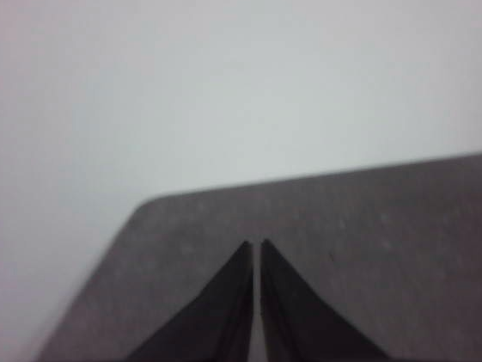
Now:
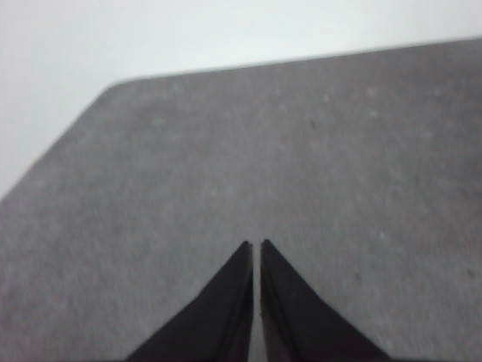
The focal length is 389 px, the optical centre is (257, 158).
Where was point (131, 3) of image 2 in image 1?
[163, 132]
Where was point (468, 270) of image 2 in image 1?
out of view
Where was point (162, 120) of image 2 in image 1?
[190, 247]
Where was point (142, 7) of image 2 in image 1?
[172, 135]
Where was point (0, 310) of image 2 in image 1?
out of view
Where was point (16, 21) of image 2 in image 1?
[60, 149]
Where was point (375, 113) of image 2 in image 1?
[389, 244]
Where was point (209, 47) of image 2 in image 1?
[231, 166]
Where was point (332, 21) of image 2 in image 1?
[343, 142]
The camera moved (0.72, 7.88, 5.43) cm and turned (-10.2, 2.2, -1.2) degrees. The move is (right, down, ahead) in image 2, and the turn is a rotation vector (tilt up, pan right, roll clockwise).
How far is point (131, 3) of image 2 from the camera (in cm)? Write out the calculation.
In image 1: (163, 132)
Lens distortion: small
Corrected for the turn = (163, 132) rotated by (10.2, -2.2, 1.2) degrees = (145, 58)
Disparity in y = 58 - 3 = 55 px
Pixels from centre = 58 - 158 = -100 px
Depth = (focal length * move down - pixels from centre * move ahead) / disparity = (389 * 7.88 - (-100) * 5.43) / 55 = (3065.32 - (-543)) / 55 = 3608.32 / 55 = 65.6 cm
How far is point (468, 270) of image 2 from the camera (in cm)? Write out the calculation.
In image 1: out of view, so can't triangulate
Estimated depth: about 26.4 cm
